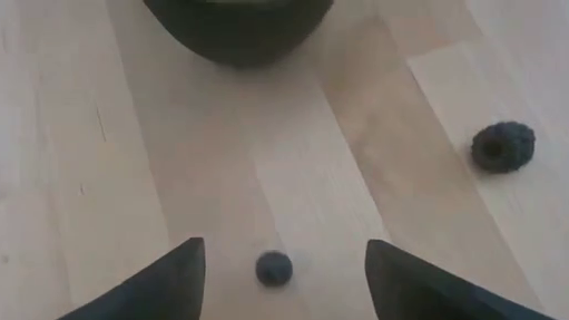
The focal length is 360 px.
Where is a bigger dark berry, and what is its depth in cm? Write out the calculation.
Location: (503, 145)
Opposite edges: (502, 122), (502, 173)
Size in pixels = 173 - 122 = 51 px
Actual size ≈ 2.3 cm
Distance = focal length × actual size / size in pixels = 360 × 2.3 / 51 = 16.2 cm
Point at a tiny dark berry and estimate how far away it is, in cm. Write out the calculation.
Location: (274, 268)
Opposite edges: (255, 269), (292, 269)
Size in pixels = 292 - 255 = 37 px
Actual size ≈ 1.6 cm
Distance = focal length × actual size / size in pixels = 360 × 1.6 / 37 = 15.6 cm
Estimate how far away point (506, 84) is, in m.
0.183
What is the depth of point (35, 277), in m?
0.155
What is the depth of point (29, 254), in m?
0.158
